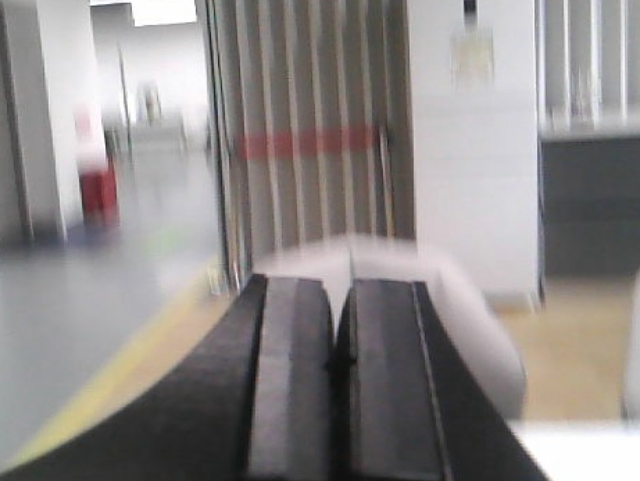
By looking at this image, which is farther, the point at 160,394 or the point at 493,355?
the point at 493,355

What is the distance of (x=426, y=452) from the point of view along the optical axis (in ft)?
0.249

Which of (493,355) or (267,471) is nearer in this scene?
(267,471)

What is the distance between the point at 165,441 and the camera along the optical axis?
2.93 inches

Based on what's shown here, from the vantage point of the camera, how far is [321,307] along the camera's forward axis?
105mm

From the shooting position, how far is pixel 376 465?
0.243 ft

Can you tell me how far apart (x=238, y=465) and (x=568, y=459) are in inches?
33.42

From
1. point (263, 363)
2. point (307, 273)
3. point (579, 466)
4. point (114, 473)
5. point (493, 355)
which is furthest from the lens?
point (307, 273)

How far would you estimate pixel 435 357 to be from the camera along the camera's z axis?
0.306 feet

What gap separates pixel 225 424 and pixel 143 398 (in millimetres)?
11

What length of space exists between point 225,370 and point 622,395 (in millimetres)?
1005

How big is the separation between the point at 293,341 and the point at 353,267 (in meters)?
1.112

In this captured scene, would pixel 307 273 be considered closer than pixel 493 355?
No

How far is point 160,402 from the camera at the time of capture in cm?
8.0

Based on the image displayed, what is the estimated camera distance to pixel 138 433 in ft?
0.247

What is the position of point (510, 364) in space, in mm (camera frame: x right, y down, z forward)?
(294, 190, 1070)

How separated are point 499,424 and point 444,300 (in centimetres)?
108.4

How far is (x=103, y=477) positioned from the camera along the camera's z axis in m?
0.069

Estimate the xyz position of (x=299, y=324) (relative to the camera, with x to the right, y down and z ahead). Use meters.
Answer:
(-0.003, 0.012, 0.100)

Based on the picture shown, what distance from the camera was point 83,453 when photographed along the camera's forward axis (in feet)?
0.236

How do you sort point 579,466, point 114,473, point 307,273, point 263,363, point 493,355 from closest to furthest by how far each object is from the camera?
point 114,473
point 263,363
point 579,466
point 493,355
point 307,273

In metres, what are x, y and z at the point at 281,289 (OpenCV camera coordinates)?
(-0.006, 0.008, 0.109)
